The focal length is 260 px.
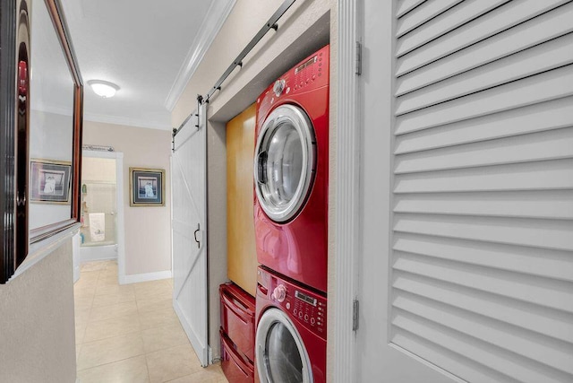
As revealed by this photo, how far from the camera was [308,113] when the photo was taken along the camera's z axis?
3.36 feet

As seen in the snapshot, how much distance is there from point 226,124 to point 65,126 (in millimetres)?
1205

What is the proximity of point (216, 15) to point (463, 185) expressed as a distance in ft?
6.54

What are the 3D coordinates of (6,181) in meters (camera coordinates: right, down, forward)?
(-0.57, -0.02, 0.52)

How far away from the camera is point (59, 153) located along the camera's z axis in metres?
1.03

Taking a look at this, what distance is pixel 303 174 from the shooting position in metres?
1.02

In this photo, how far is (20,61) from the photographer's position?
58 cm

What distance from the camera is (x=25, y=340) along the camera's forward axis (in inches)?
34.9

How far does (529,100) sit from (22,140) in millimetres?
1043

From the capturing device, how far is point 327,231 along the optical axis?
94 centimetres

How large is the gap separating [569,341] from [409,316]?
29 centimetres

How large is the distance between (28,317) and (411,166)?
1364 mm

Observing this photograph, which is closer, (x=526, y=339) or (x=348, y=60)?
(x=526, y=339)

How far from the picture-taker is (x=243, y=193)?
6.22 feet

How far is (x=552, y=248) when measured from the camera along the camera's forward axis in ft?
1.43

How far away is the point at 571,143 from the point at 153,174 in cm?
482

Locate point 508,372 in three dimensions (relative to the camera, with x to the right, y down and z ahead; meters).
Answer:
(0.42, 0.34, 0.48)

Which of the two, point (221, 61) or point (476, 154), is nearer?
point (476, 154)

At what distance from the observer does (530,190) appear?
46cm

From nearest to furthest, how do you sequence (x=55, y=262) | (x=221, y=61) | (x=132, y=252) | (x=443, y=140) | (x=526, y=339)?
1. (x=526, y=339)
2. (x=443, y=140)
3. (x=55, y=262)
4. (x=221, y=61)
5. (x=132, y=252)

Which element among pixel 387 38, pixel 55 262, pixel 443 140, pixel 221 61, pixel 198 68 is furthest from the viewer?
pixel 198 68

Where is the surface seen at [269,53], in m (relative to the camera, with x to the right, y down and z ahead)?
(-0.09, -0.69, 1.29)

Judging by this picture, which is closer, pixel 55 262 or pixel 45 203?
pixel 45 203
